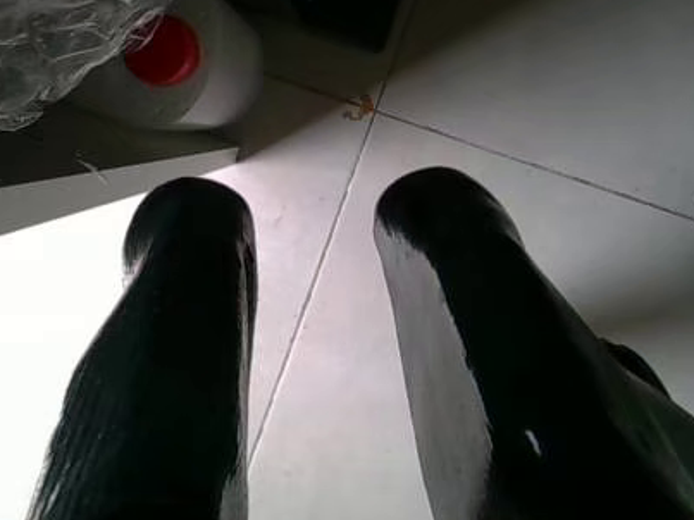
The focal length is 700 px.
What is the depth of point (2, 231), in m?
0.230
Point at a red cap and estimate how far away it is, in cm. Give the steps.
Position in the image: (178, 68)
Endpoints: (141, 80), (193, 30)
Apparent span = sqrt((193 - 141)^2 + (80 - 30)^2) = 72 px
True span ≈ 4.2 cm
Distance from the camera = focal length * true span / apparent span = 700 * 4.2 / 72 = 40.8 cm
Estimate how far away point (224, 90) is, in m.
0.496
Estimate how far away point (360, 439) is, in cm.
65.7
